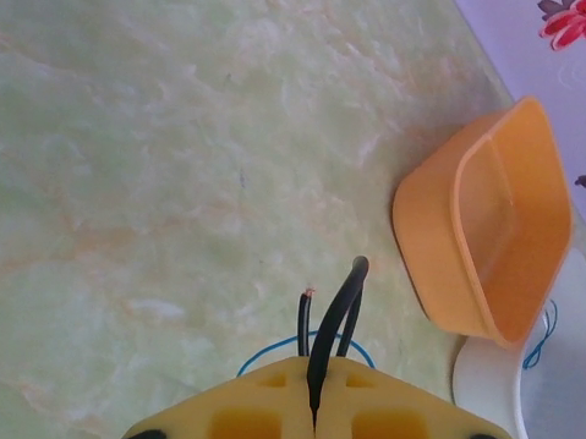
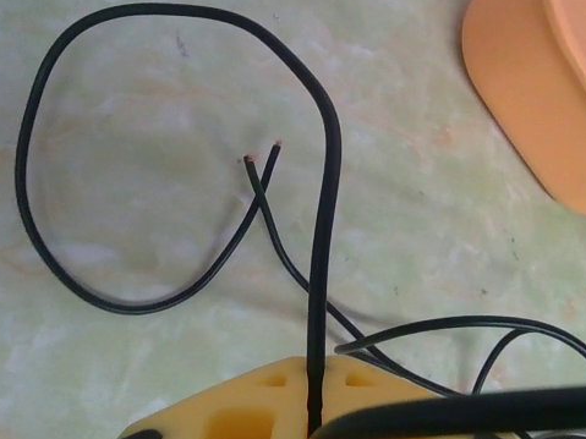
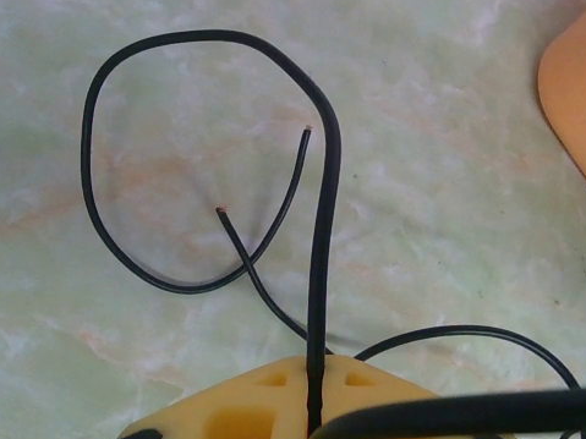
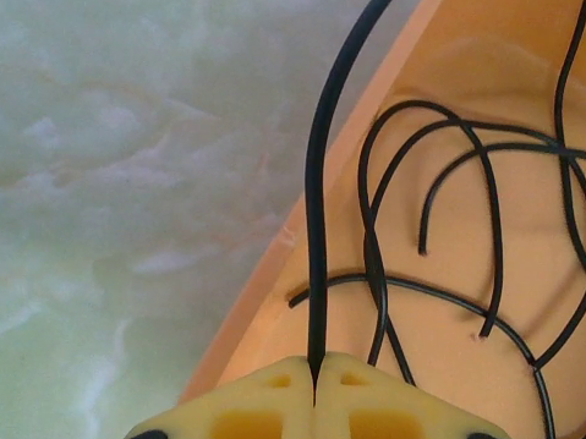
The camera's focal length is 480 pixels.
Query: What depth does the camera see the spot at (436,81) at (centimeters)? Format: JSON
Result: {"answer_cm": 20.1}
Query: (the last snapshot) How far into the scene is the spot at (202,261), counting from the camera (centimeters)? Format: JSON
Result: {"answer_cm": 18.1}
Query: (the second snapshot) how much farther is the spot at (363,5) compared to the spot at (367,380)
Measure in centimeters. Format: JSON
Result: {"answer_cm": 14.4}
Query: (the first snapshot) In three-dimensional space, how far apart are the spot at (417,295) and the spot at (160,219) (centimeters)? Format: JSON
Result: {"answer_cm": 23.7}
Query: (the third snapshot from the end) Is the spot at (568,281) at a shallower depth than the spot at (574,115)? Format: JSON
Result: {"answer": false}
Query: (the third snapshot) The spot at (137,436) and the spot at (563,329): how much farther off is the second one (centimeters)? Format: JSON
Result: {"answer_cm": 19.6}
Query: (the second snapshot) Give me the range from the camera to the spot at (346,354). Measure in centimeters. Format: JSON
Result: {"answer_cm": 20.2}
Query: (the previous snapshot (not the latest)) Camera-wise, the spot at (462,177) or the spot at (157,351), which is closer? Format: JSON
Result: {"answer": "spot at (157,351)"}
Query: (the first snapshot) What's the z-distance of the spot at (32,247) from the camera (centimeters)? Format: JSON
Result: {"answer_cm": 20.6}
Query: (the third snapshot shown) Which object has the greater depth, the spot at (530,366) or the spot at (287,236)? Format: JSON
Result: {"answer": "spot at (530,366)"}
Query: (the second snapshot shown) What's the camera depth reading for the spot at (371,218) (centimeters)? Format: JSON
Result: {"answer_cm": 21.3}
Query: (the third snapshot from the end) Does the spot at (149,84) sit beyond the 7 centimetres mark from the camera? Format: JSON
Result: {"answer": true}
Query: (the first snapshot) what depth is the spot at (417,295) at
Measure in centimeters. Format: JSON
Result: {"answer_cm": 39.8}
